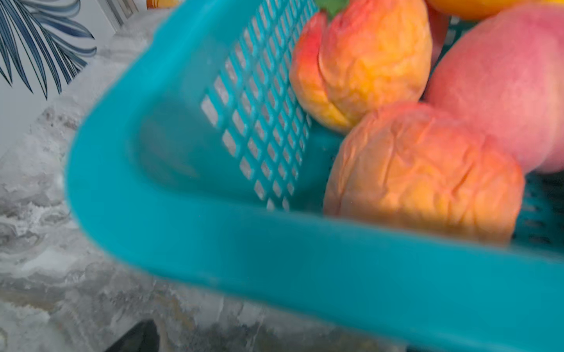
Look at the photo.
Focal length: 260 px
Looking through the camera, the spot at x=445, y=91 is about 0.12 m away.
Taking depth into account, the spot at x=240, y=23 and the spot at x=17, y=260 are 0.19 m apart.
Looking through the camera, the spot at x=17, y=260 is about 0.16 m away.
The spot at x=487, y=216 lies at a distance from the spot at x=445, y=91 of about 0.07 m.
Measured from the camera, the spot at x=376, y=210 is 0.09 m away.
